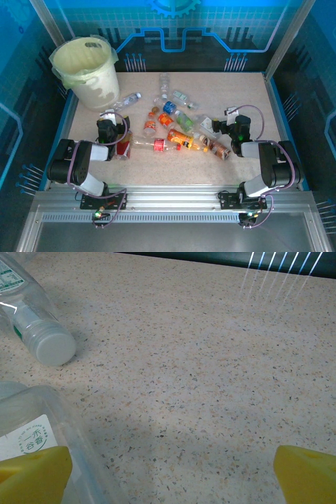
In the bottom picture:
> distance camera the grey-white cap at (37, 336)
18.6 centimetres.
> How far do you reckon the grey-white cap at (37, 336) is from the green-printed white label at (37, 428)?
10.5 centimetres.
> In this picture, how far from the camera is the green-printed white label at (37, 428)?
11.9 centimetres.
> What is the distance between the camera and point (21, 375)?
20.8 centimetres.
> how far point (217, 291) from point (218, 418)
22.1 centimetres.
